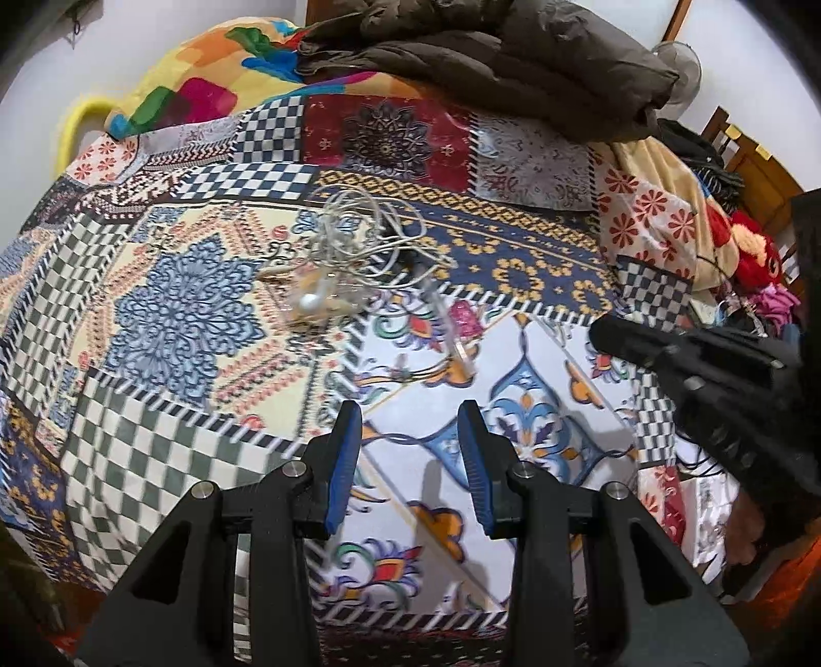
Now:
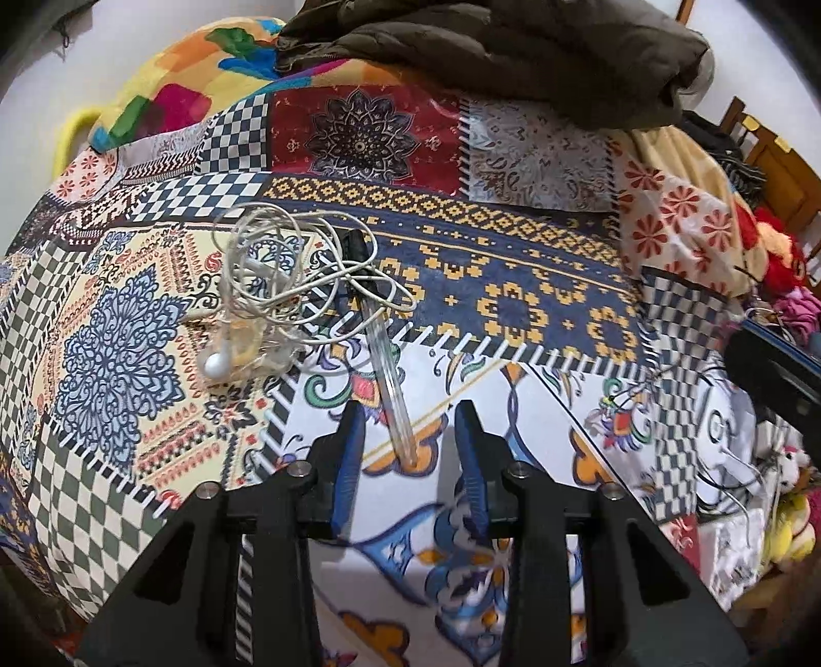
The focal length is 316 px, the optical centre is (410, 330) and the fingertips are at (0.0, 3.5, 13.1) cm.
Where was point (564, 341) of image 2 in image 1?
[557, 301]
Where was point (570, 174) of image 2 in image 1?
[559, 179]
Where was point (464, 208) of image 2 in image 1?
[478, 203]
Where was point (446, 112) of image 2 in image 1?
[459, 124]
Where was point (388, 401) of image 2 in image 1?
[438, 333]
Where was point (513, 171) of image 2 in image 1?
[513, 176]
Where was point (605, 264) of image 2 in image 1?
[586, 250]
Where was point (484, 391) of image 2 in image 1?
[502, 330]
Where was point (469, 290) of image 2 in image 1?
[486, 262]
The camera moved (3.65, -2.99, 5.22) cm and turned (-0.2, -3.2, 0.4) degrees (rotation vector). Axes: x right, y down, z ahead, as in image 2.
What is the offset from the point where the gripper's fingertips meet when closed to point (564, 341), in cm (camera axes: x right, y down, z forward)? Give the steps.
Same point in image 1: (557, 301)
Lens distortion: too large to triangulate
Depth by eye ≈ 16.2 cm
Right of the camera ≈ 8.6 cm
Down from the camera ≈ 0.7 cm
Offset = (right, down, depth) - fingertips = (8.6, 0.7, 16.2) - (0.0, 3.5, 13.1) = (8.6, -2.8, 3.1) cm
Between the fingers? no
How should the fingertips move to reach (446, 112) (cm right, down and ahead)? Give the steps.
Same point in image 1: (459, 124)
Lens distortion: too large to triangulate
Depth by eye ≈ 24.4 cm
Right of the camera ≈ 3.4 cm
Down from the camera ≈ -20.4 cm
Offset = (right, down, depth) - fingertips = (3.4, -20.4, 24.4) - (0.0, 3.5, 13.1) = (3.4, -23.9, 11.3) cm
Between the fingers? no
